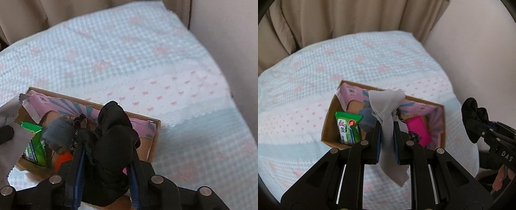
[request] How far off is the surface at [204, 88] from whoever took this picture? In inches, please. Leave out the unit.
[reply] 15.8
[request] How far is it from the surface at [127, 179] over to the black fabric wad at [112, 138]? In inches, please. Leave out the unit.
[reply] 1.1
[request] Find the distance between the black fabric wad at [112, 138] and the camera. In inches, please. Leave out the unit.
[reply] 4.0
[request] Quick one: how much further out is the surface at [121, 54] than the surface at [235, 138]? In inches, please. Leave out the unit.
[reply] 6.1
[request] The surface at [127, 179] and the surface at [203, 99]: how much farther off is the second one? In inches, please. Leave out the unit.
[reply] 11.4
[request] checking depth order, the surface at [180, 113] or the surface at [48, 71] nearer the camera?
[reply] surface at [180, 113]
